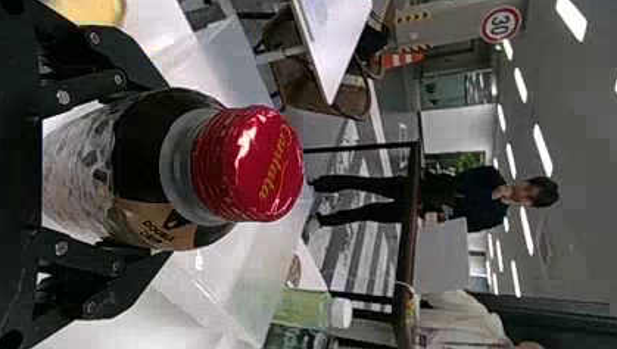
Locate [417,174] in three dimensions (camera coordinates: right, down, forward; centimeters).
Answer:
(62.0, 0.0, 181.2)

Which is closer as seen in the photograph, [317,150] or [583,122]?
[317,150]

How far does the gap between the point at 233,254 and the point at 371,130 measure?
15.990 ft

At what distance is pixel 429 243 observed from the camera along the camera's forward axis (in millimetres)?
1456

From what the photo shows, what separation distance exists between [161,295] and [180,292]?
0.174 ft

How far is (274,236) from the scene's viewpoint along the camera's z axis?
1.811ft

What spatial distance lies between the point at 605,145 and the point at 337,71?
12.917 feet

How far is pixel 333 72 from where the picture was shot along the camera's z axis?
131.4 centimetres

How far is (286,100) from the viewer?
1.622 m

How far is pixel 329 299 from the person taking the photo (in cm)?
46.4

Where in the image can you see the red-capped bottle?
(143, 155)

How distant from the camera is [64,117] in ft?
0.981

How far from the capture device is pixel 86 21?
26.6cm

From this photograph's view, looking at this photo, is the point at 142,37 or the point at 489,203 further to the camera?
the point at 489,203

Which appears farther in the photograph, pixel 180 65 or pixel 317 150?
pixel 317 150

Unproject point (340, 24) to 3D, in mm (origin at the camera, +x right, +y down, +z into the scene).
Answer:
(144, -670, 1410)

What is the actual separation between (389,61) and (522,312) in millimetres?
3836

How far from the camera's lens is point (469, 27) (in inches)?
265.66
